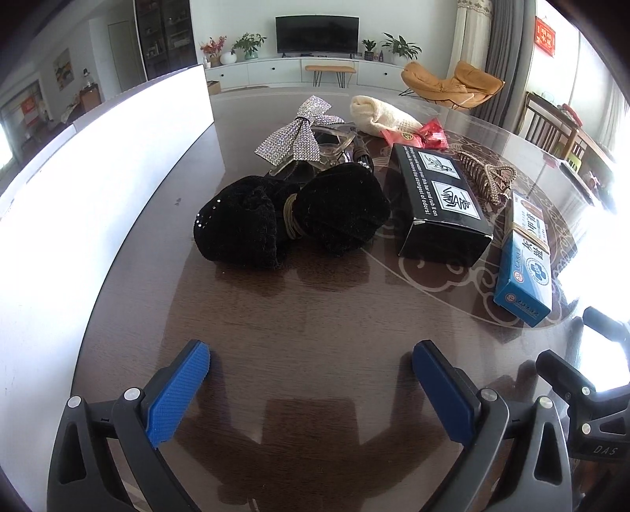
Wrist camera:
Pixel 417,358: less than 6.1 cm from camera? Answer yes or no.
no
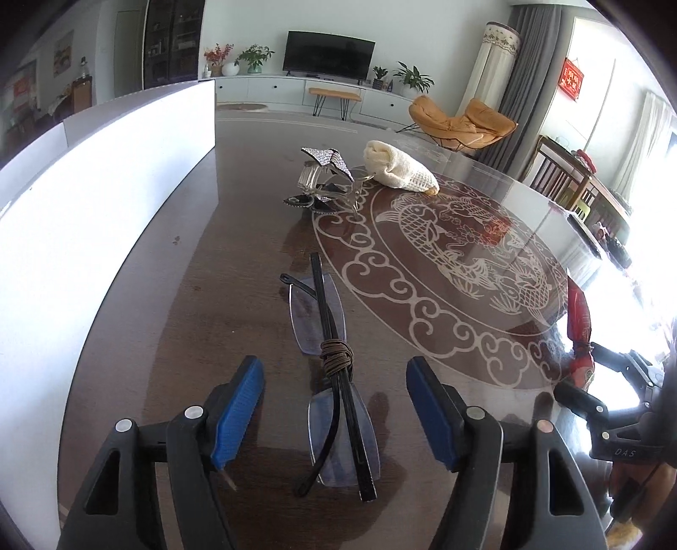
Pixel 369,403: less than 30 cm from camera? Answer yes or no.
yes
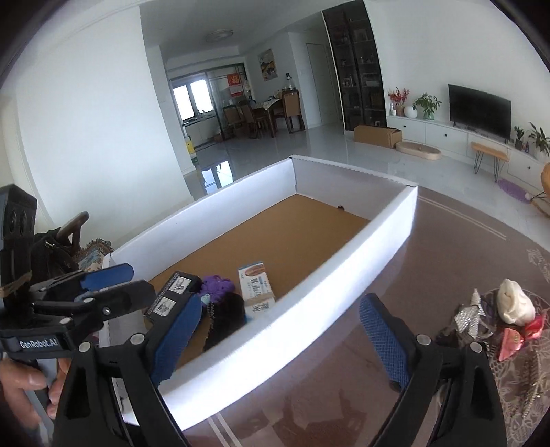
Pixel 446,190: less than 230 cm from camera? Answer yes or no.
yes
